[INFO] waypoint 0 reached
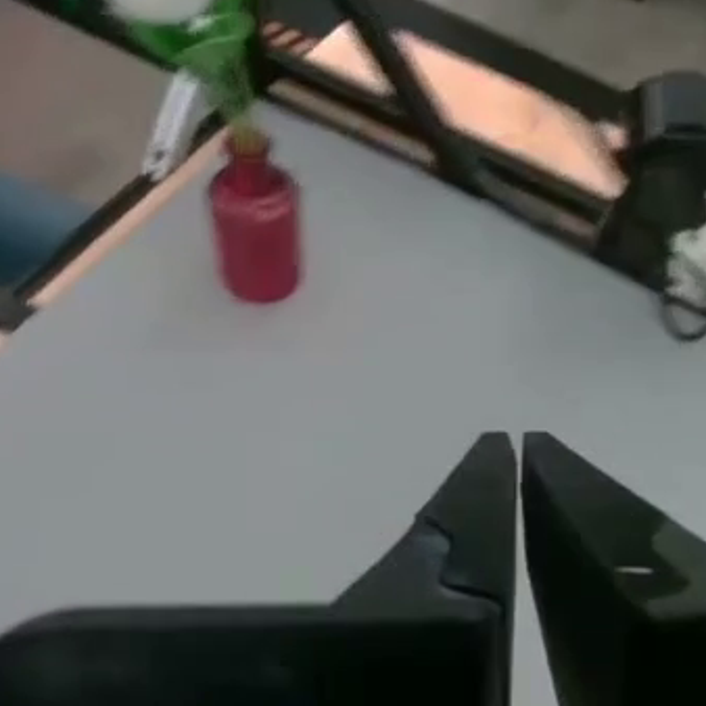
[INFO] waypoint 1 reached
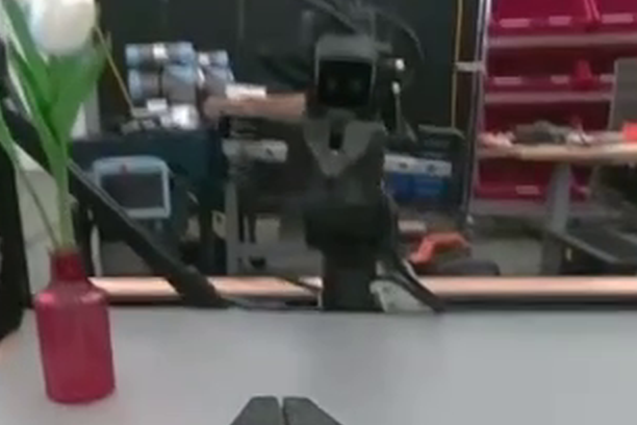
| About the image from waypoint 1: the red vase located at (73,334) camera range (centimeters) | 54 |
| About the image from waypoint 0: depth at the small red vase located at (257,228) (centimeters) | 43 |
